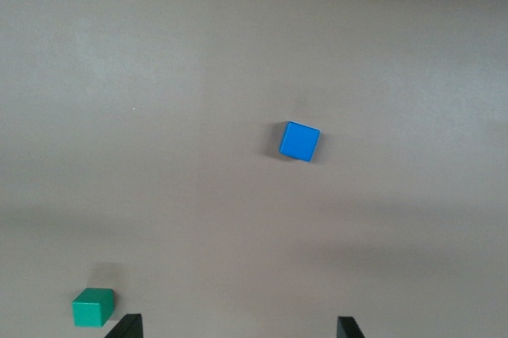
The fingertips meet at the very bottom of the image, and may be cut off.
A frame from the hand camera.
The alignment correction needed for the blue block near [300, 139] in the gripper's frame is 6.7cm to the right and 11.8cm up.
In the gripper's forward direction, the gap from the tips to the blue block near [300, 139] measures 34.8cm.
